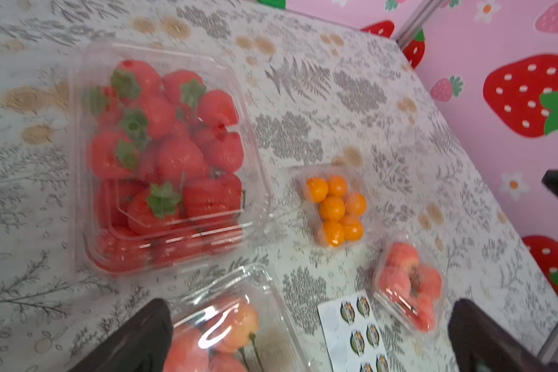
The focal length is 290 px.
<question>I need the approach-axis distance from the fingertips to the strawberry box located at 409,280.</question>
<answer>~18.5 cm</answer>
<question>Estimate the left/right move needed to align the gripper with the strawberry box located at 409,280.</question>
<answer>11.6 cm to the right</answer>
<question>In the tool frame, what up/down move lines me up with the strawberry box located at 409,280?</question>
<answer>21.2 cm down</answer>
